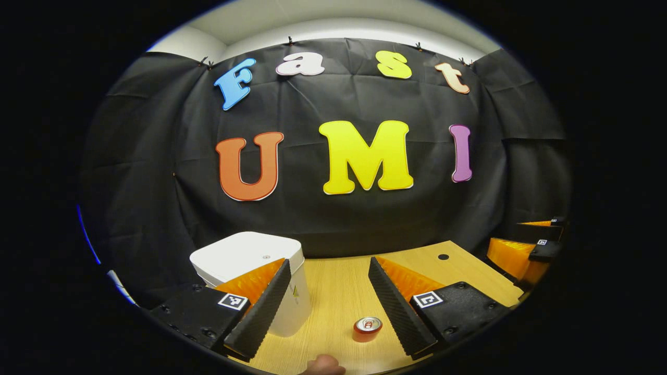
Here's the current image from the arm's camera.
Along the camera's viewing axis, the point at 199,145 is 54.8 cm out.
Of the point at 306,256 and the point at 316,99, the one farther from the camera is the point at 306,256.
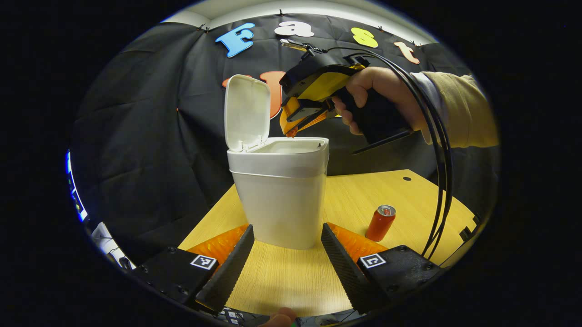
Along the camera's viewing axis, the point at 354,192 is 57.2 cm out.
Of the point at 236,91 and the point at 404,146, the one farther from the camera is the point at 404,146.
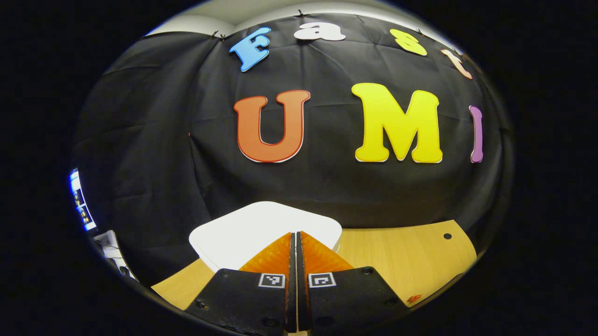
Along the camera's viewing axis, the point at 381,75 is 34.5 cm out.
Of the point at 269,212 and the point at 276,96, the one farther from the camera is the point at 276,96.
